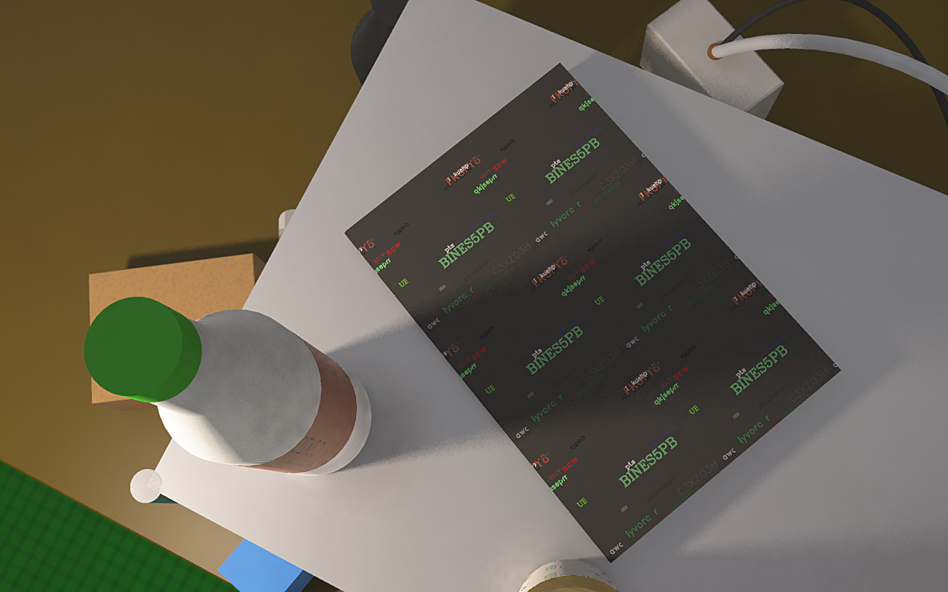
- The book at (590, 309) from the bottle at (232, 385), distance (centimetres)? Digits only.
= 22.2
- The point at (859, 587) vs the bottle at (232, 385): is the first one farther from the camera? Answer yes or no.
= yes
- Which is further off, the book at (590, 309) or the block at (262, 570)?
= block
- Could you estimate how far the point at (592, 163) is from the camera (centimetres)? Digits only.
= 52.8
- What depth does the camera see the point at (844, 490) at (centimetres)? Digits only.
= 49.3
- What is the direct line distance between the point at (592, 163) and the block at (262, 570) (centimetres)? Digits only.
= 49.4
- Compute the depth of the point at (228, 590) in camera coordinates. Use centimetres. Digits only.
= 183.1
